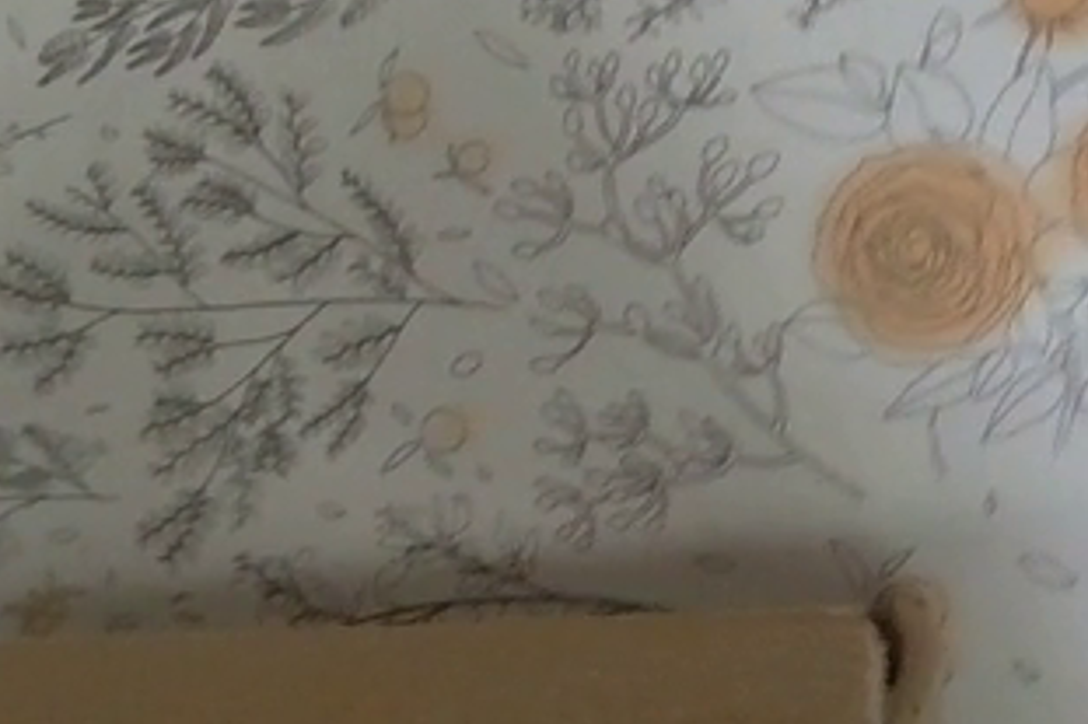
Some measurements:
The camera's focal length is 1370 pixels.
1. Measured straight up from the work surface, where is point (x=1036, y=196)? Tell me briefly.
Its height is 0.0 centimetres.
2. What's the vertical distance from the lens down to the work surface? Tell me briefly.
It's 25.5 centimetres up.
